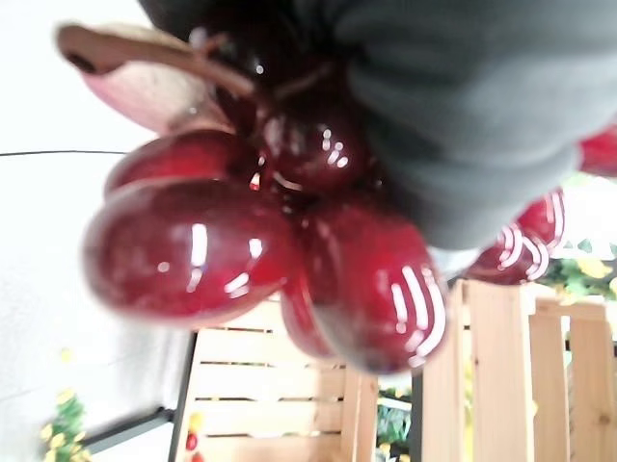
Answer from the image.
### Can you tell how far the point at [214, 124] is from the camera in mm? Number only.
84

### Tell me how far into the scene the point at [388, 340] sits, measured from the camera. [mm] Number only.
62

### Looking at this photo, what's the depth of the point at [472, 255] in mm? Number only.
76

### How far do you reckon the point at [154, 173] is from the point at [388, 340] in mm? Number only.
64

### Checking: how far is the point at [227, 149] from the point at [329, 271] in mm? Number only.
39

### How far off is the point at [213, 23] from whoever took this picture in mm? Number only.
69

